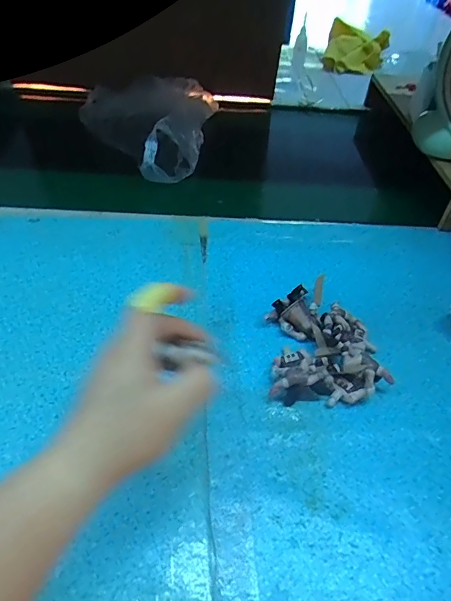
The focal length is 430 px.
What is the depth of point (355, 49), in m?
1.05
